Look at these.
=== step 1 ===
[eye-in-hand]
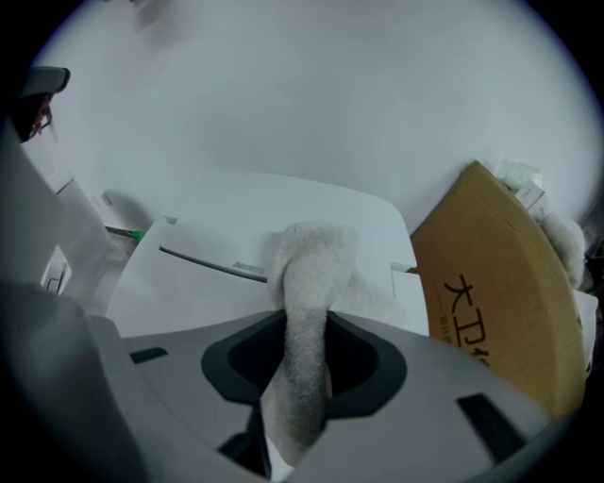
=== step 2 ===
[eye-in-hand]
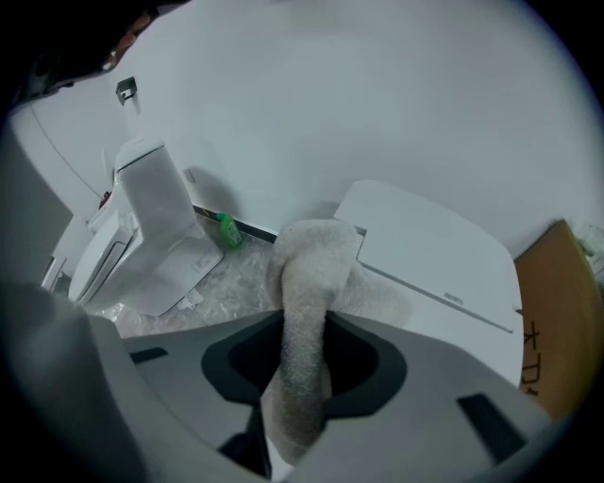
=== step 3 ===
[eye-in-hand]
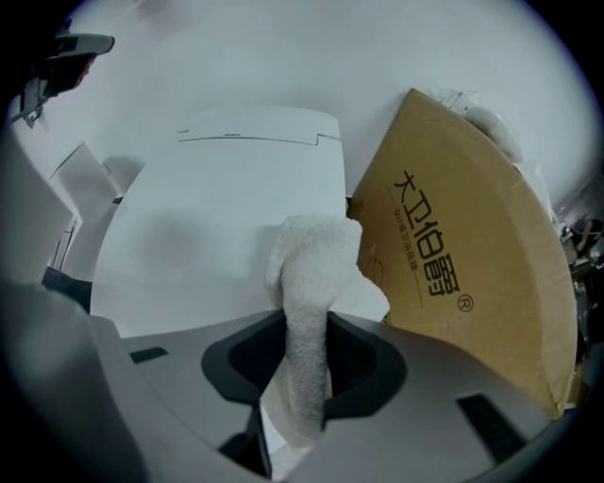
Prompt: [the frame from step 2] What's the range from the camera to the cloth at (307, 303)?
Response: About 0.096 m

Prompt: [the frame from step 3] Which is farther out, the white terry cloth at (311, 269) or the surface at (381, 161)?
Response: The surface at (381, 161)

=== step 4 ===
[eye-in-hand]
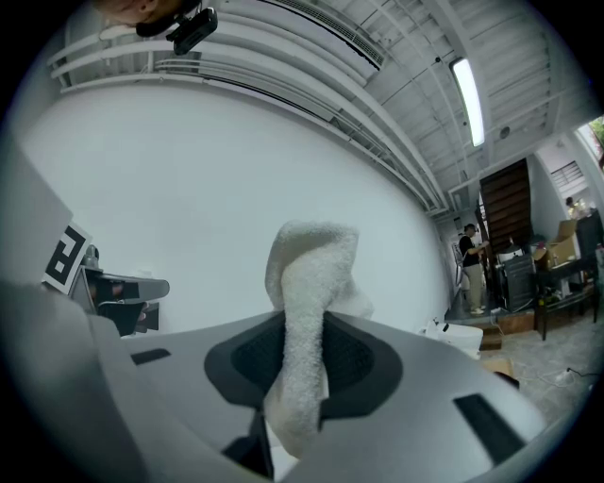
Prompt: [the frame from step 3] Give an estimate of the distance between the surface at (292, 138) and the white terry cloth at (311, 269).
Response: About 0.256 m

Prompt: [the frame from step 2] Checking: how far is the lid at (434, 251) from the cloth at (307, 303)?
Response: About 0.183 m

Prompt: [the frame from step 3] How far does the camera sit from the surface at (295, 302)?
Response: About 0.099 m

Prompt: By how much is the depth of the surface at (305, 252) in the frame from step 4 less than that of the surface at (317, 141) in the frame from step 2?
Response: 0.205 m

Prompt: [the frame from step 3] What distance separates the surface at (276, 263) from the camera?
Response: About 0.114 m

